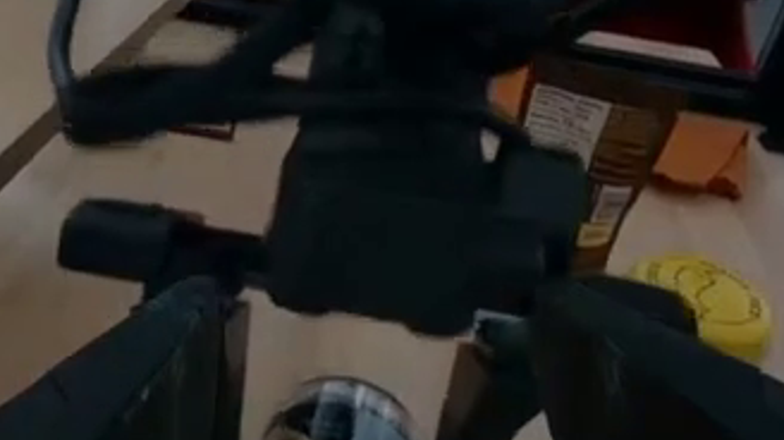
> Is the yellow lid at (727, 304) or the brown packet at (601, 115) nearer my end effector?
the yellow lid
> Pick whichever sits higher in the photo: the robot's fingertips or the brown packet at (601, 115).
the brown packet at (601, 115)
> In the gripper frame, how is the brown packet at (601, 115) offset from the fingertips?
14.5 cm to the right, 5.2 cm down, 30.1 cm forward
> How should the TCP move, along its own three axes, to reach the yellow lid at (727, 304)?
13.2 cm to the right, 7.3 cm down, 13.5 cm forward
